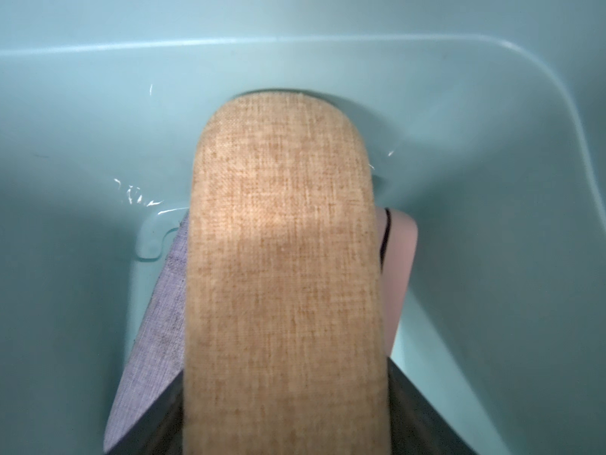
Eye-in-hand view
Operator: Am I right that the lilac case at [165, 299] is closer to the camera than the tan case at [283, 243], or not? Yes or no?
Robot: no
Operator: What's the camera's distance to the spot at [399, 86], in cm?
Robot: 8.2 centimeters
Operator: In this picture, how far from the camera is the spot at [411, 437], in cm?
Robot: 7.1 centimeters
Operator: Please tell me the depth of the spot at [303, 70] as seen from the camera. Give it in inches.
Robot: 2.9 inches
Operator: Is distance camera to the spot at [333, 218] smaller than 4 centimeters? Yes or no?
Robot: no
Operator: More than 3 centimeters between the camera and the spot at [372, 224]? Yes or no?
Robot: yes
